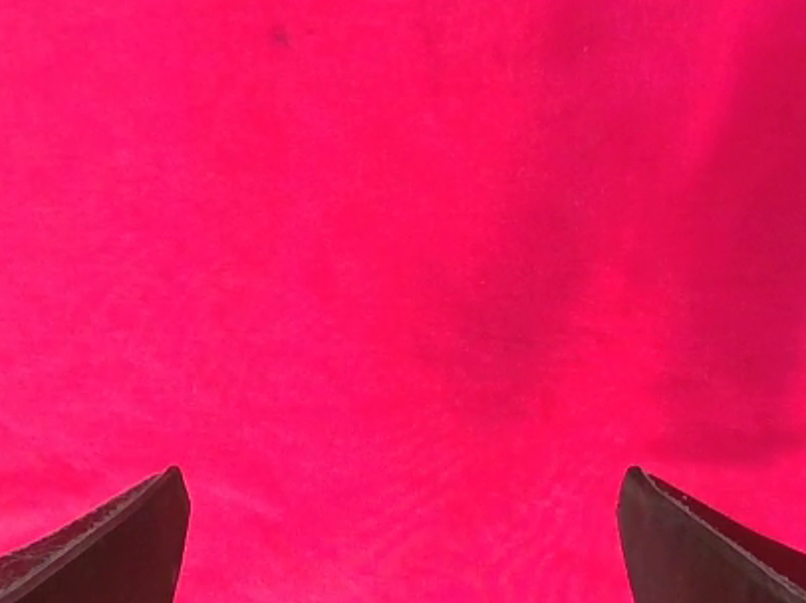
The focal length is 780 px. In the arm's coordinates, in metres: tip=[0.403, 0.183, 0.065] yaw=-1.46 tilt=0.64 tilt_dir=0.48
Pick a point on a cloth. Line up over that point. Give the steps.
Cloth: pixel (405, 225)
Spot straight below the gripper: (452, 415)
Error right in the picture ≈ -0.012 m
Error up in the picture ≈ 0.047 m
Picture right, in the arm's axes = (cos(yaw), sin(yaw)) = (cos(-1.46), sin(-1.46)) = (0.111, -0.994)
Picture up, in the arm's axes = (-sin(yaw), cos(yaw)) = (0.994, 0.111)
Move = error right · picture right + error up · picture up = -0.012 · (0.111, -0.994) + 0.047 · (0.994, 0.111) = (0.045, 0.017) m
Target = tip + move = (0.403, 0.183) + (0.045, 0.017) = (0.448, 0.200) m
Distance to move = √(0.045² + 0.017²) = 0.048 m
Already lined up (within 0.02 m)? 0.048 ≥ 0.02, so no
